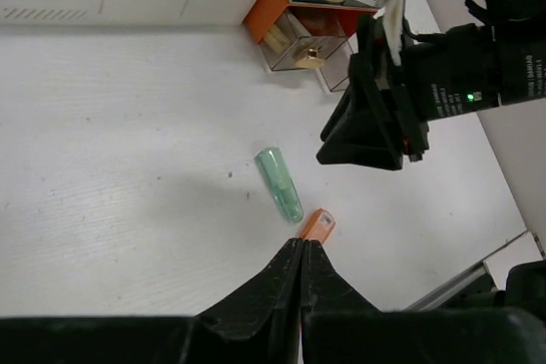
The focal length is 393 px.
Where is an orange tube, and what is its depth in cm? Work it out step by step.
Location: (317, 224)
Endpoints: (306, 219), (328, 234)
Size in pixels = √((328 − 306)² + (234 − 219)²) = 27 px
Physical size ≈ 3.0 cm
Distance from the camera = focal length × physical size ÷ size in pixels = 393 × 3.0 ÷ 27 = 43.7 cm
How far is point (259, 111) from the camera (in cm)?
44.2
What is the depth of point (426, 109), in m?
0.27
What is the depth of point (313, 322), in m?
0.03
